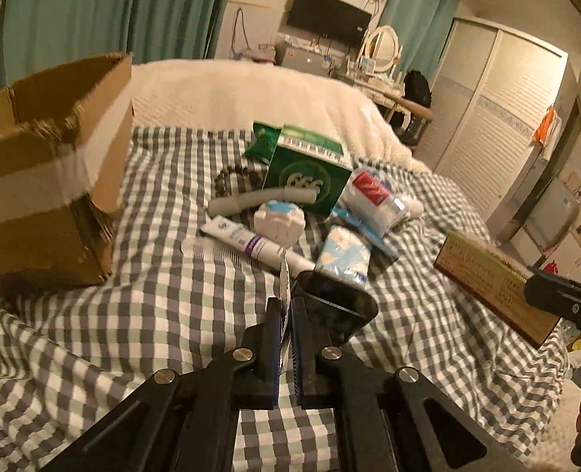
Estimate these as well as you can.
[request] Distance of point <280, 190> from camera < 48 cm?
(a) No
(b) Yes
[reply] b
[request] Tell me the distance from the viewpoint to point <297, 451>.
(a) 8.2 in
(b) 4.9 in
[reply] b
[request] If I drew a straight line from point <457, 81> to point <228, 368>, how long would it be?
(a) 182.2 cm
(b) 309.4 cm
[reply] b
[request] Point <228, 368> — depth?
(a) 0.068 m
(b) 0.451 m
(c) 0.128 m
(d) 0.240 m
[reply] a
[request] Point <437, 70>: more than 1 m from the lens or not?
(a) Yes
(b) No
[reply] a
